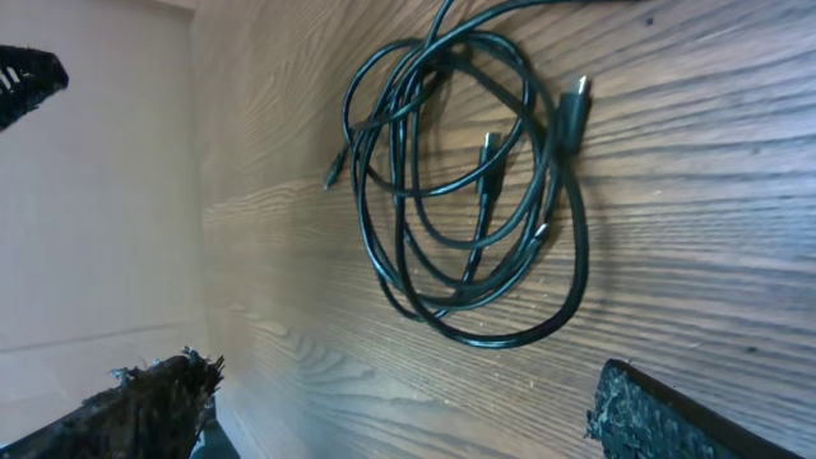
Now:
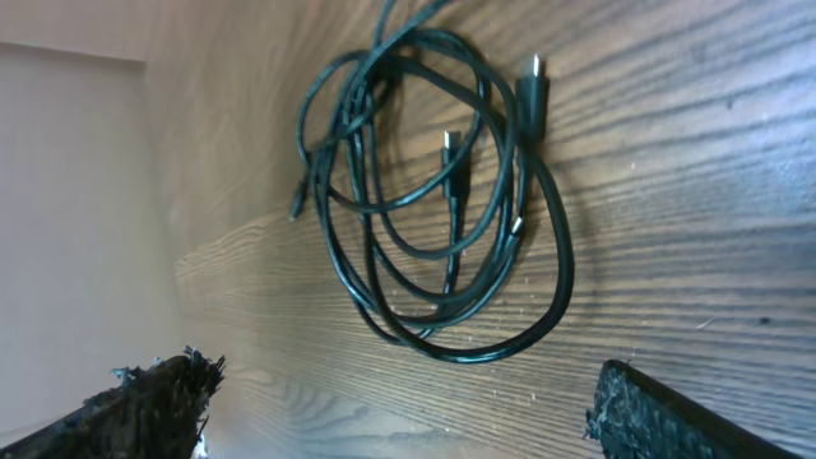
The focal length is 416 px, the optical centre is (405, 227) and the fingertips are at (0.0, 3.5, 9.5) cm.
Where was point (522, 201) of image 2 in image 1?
[549, 208]
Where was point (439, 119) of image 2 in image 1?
[481, 117]
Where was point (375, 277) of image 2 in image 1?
[403, 258]
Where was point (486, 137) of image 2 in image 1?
[524, 142]
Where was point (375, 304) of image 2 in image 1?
[398, 280]
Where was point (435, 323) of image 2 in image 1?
[451, 305]
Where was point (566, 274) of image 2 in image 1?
[580, 281]
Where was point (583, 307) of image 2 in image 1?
[590, 312]
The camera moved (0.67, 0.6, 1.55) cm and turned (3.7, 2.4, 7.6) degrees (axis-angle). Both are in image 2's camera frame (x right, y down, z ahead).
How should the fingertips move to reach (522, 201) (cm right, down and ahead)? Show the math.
Match in image 1: (549, 208)
Lens distortion: small
Without the rotation = (549, 208) rotated by (-3.7, -2.4, -7.6) degrees = (528, 217)
Shift in y = 217 − 201 = 16 px
Pixels from centre = 217 − 227 = -10 px
Depth = (focal length × move down − pixels from centre × move ahead) ÷ shift = (416 × 0.6 − (-10) × 1.55) ÷ 16 = (249.6 − (-15.5)) ÷ 16 = 265.1 ÷ 16 = 16.6 cm
Right of the camera = (x − centre x) × depth ÷ focal length = (522 − 405) × 16.6 ÷ 416 = 4.7 cm
Down from the camera = (y − centre y) × depth ÷ focal length = (201 − 227) × 16.6 ÷ 416 = -1.0 cm
Offset = (right, down, depth) − fingertips = (4.7, -1.0, 16.6) − (0.0, 3.5, 9.5) = (4.7, -4.5, 7.1) cm
Between the fingers? no
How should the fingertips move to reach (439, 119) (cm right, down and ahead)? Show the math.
Match in image 1: (481, 117)
Lens distortion: small
Without the rotation = (481, 117) rotated by (-3.7, -2.4, -7.6) degrees = (449, 138)
Shift in y = 138 − 119 = 19 px
Pixels from centre = 138 − 227 = -89 px
Depth = (focal length × move down − pixels from centre × move ahead) ÷ shift = (416 × 0.6 − (-89) × 1.55) ÷ 19 = (249.6 − (-137.95)) ÷ 19 = 387.55 ÷ 19 = 20.4 cm
Right of the camera = (x − centre x) × depth ÷ focal length = (439 − 405) × 20.4 ÷ 416 = 1.7 cm
Down from the camera = (y − centre y) × depth ÷ focal length = (119 − 227) × 20.4 ÷ 416 = -5.3 cm
Offset = (right, down, depth) − fingertips = (1.7, -5.3, 20.4) − (0.0, 3.5, 9.5) = (1.7, -8.8, 10.9) cm
Between the fingers? no
